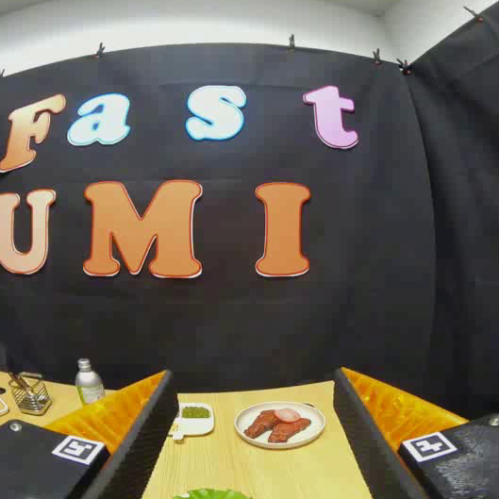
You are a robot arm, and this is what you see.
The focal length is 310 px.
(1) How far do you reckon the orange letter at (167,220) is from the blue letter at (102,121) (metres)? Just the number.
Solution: 0.462
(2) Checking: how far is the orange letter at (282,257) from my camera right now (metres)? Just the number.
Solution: 0.893
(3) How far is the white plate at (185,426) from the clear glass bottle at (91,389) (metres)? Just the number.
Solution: 0.228
